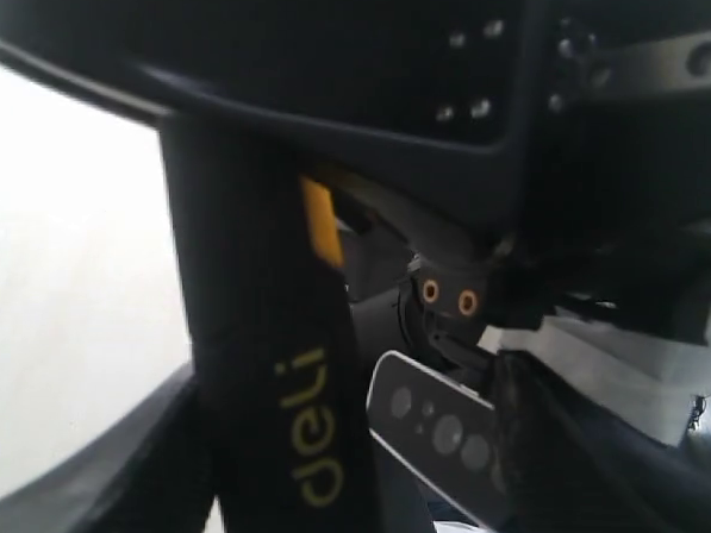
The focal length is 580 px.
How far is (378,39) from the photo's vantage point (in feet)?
0.237

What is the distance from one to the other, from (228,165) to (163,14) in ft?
0.066

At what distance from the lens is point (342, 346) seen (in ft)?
0.304

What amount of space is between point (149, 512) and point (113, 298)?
0.331m

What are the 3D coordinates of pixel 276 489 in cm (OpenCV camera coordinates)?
(-1.2, 3.4, 9.1)

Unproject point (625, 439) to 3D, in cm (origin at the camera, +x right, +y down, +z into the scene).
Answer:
(3.8, 2.4, 8.4)

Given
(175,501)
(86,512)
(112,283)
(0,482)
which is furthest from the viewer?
(112,283)

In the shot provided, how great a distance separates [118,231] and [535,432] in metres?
0.364

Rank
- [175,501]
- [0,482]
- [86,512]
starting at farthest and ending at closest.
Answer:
1. [0,482]
2. [175,501]
3. [86,512]

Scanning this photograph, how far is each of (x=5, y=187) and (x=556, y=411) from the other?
374mm

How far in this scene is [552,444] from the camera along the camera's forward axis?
3.62 inches

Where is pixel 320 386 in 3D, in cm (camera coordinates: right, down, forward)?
(-0.5, 1.8, 9.0)

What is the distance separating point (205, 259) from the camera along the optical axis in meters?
0.083

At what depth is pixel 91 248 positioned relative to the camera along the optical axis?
0.387m

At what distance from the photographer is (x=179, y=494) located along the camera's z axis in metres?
0.095

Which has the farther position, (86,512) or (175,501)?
(175,501)

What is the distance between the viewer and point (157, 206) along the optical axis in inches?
16.90

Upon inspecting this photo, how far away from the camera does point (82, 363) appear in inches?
14.21

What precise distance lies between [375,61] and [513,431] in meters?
0.071

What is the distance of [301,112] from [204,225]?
0.021 metres

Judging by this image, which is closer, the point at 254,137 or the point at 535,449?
the point at 254,137

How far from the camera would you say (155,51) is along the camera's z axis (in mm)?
68

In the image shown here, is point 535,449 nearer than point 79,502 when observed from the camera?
No
